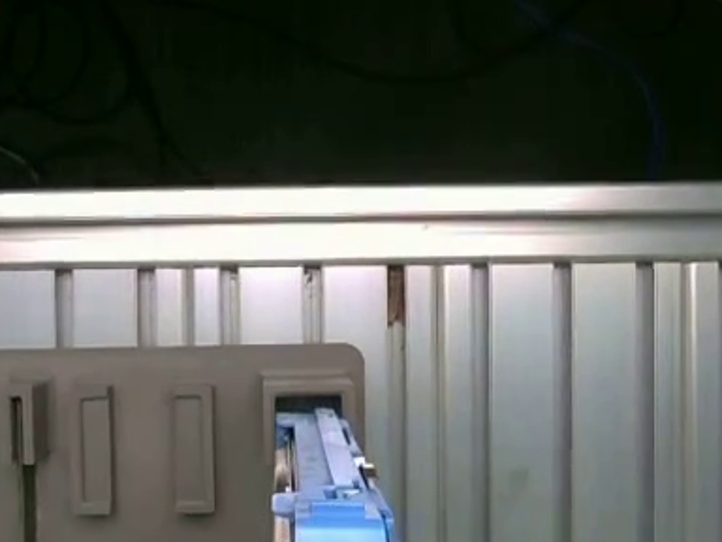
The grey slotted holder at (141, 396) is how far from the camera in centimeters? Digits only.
33.7
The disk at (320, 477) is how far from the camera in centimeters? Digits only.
18.6
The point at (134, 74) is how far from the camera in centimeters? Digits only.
116.6
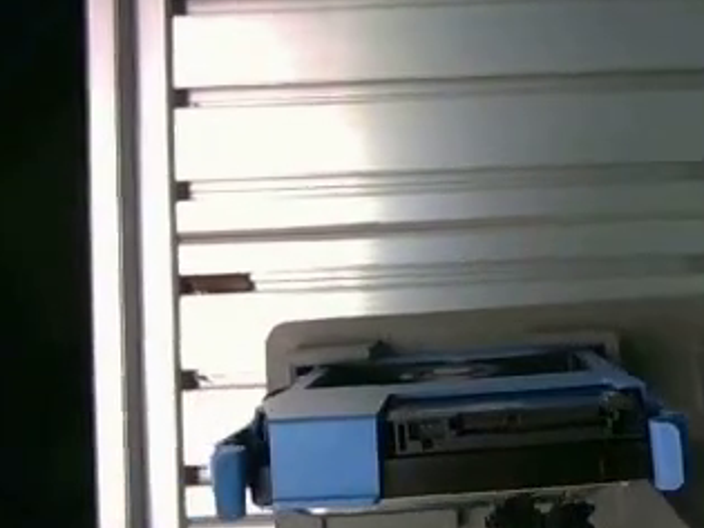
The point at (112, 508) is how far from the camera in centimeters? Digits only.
39.4
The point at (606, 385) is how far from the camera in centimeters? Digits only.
24.0
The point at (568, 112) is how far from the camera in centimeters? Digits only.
36.8
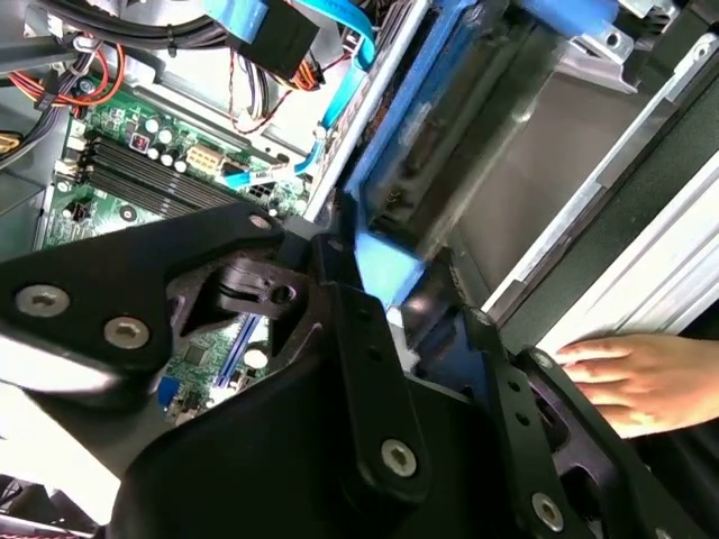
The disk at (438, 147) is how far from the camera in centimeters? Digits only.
13.7
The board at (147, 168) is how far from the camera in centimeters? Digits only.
29.3
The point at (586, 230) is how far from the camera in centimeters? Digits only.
15.5
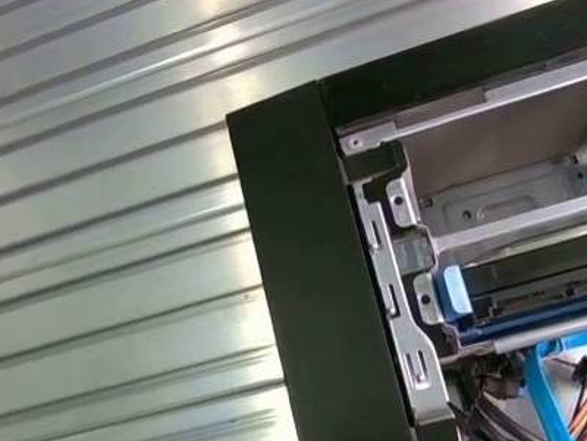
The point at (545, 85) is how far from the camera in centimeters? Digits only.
19.2
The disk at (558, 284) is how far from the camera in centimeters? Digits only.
18.9
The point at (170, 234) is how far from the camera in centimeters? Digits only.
40.4
